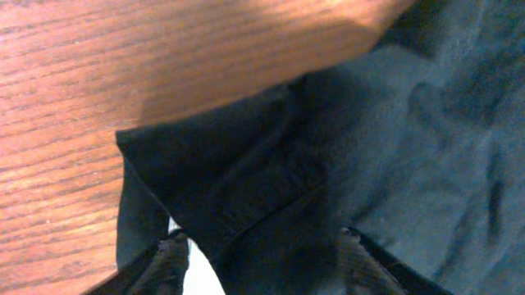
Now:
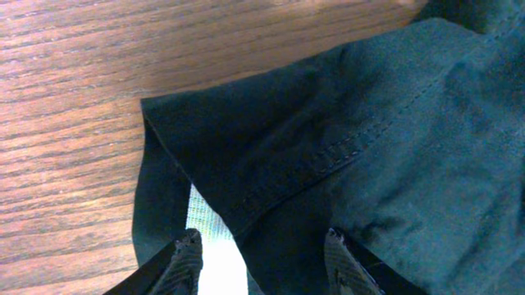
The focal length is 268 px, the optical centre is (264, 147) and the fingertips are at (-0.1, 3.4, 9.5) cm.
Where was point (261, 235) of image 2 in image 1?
[236, 258]
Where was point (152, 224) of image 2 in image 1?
[134, 248]
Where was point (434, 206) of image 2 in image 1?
[406, 221]
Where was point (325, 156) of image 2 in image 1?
[294, 179]
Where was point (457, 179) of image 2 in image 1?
[427, 193]
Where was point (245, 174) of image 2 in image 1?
[217, 200]
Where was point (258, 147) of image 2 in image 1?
[229, 173]
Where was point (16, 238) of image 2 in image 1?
[4, 269]
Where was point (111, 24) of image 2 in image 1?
[91, 60]
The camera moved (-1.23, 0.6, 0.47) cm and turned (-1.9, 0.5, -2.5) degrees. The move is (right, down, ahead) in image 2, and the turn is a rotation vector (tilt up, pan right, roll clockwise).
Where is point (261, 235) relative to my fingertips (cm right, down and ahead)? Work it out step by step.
In image 1: (236, 258)
Lens distortion: small
With the camera's turn undone = (236, 258) rotated by (1.9, -0.5, 2.5) degrees = (229, 246)
Disparity in x = 229 - 261 = -32 px
Pixels from centre = 229 - 264 = -35 px
Depth = (focal length × move right - pixels from centre × move ahead) / disparity = (268 × (-1.23) - (-35) × 0.47) / (-32) = (-329.64 - (-16.45)) / (-32) = -313.19 / (-32) = 9.8 cm
Right of the camera = (x - centre x) × depth / focal length = (261 - 264) × 9.8 / 268 = -0.1 cm
Down from the camera = (y - centre y) × depth / focal length = (235 - 147) × 9.8 / 268 = 3.2 cm
Offset = (right, down, depth) - fingertips = (-0.1, 3.2, 9.8) - (-0.1, 3.4, 9.5) = (0.0, -0.2, 0.3) cm
Is that point where the fingertips would close? yes
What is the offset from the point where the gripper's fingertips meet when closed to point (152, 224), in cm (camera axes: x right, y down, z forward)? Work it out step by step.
In image 1: (134, 248)
Lens distortion: small
With the camera's turn undone = (134, 248) rotated by (1.9, -0.5, 2.5) degrees = (129, 233)
Disparity in x = 129 - 152 = -23 px
Pixels from centre = 129 - 264 = -135 px
Depth = (focal length × move right - pixels from centre × move ahead) / disparity = (268 × (-1.23) - (-135) × 0.47) / (-23) = (-329.64 - (-63.45)) / (-23) = -266.19 / (-23) = 11.6 cm
Right of the camera = (x - centre x) × depth / focal length = (152 - 264) × 11.6 / 268 = -4.8 cm
Down from the camera = (y - centre y) × depth / focal length = (224 - 147) × 11.6 / 268 = 3.3 cm
Offset = (right, down, depth) - fingertips = (-4.8, 3.3, 11.6) - (-0.1, 3.4, 9.5) = (-4.7, -0.1, 2.1) cm
Is that point where the fingertips would close? no
